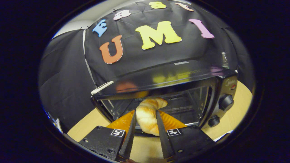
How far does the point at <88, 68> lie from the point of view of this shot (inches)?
About 28.2 in.
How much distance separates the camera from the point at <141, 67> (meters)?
The camera is 0.606 m from the point at <141, 67>.
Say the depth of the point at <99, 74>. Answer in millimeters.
Estimated at 744 mm.
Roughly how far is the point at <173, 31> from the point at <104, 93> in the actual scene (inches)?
My estimate is 27.5 in.
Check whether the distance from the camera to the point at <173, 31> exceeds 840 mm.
No.
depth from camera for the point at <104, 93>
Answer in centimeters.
Around 15.8 cm.
